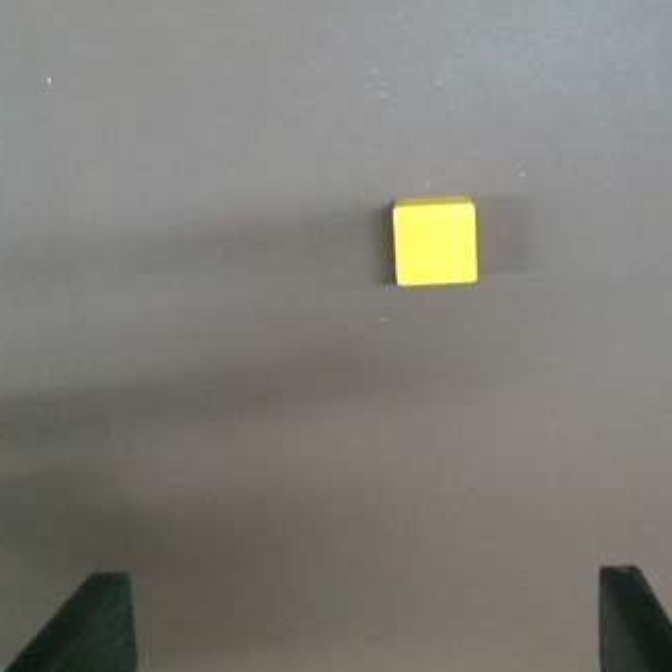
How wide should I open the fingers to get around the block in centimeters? 5.4 centimetres
